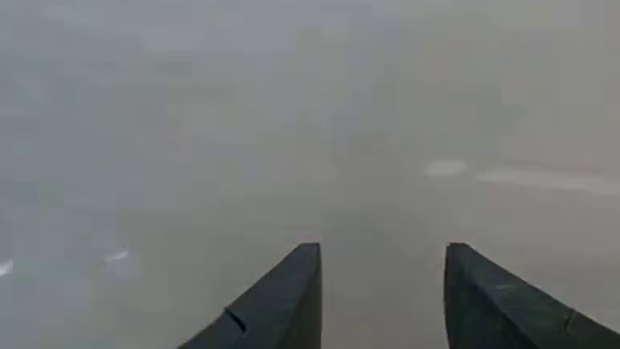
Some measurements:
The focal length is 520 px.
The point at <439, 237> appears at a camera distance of 15 cm.
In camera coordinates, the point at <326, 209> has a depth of 15 cm.
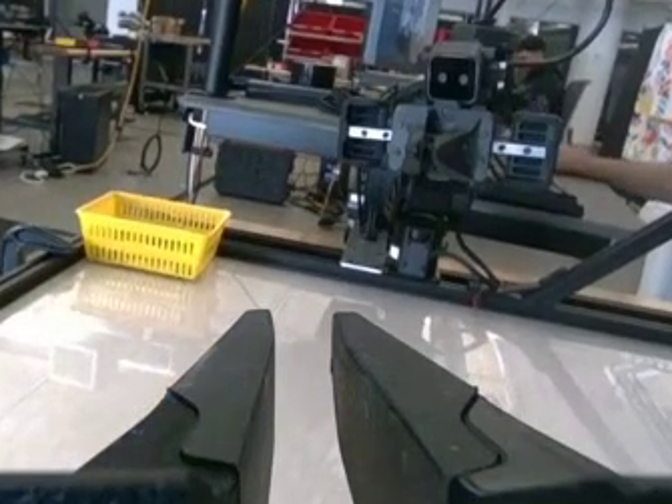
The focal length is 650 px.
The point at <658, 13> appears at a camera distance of 452 cm.
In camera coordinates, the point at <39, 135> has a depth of 452 cm.
